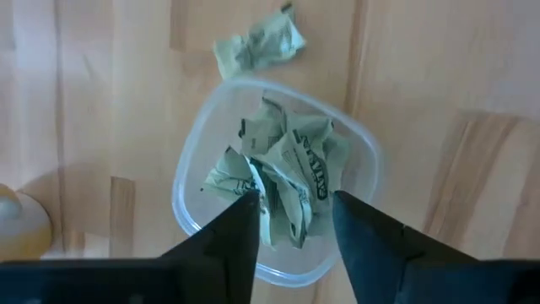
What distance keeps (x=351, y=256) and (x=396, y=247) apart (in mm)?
27

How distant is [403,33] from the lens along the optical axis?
0.487 ft

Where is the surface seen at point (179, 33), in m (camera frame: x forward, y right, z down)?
(0.177, -0.061, -0.079)

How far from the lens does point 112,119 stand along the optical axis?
0.20 m

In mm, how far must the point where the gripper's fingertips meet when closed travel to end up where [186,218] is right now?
58

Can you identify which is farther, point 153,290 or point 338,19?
point 338,19

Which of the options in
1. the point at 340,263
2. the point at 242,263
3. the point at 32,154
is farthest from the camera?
the point at 32,154

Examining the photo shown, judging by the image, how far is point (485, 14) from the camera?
0.456 ft

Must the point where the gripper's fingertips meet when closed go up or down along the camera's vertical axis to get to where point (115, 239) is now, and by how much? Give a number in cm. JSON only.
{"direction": "down", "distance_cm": 4.9}

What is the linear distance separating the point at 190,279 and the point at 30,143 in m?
0.26

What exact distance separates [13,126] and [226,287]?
26.4 cm

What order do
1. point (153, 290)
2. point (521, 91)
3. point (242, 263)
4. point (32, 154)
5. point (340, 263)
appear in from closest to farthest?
point (153, 290) < point (242, 263) < point (521, 91) < point (340, 263) < point (32, 154)

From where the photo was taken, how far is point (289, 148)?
11.8 centimetres

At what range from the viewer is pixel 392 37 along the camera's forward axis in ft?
0.49

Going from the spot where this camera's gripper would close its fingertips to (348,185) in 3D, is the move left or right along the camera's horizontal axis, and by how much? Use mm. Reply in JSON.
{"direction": "right", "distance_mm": 37}

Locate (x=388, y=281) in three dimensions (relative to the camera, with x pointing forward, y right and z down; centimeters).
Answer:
(6.5, 2.8, 3.1)

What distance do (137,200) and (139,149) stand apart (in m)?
0.04

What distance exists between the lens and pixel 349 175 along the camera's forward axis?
0.17 metres

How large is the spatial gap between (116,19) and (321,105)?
0.15 metres

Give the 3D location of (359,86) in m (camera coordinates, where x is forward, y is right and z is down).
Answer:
(0.158, 0.050, -0.039)

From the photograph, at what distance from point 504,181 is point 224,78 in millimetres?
173

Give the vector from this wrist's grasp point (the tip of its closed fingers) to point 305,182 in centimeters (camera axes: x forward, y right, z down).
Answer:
(0.6, 0.4, -0.7)

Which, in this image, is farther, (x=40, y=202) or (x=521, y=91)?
(x=40, y=202)

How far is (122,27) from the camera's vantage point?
18.6 cm

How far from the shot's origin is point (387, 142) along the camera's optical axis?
159mm

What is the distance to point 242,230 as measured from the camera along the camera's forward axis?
0.07m

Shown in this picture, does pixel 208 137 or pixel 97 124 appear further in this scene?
pixel 97 124
